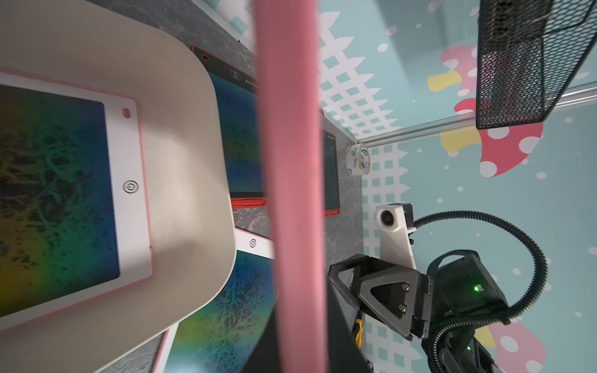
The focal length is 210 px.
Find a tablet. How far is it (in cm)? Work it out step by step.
Position in the image: (75, 250)
Opposite edges: (76, 87), (76, 303)
Span in the image = 303 - 87 = 216 px
Real span: about 18.8 cm
Distance = focal length * real span / span in the image = 210 * 18.8 / 216 = 18.3 cm
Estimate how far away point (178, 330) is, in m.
0.253
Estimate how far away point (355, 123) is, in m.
0.689
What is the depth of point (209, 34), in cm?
34.3
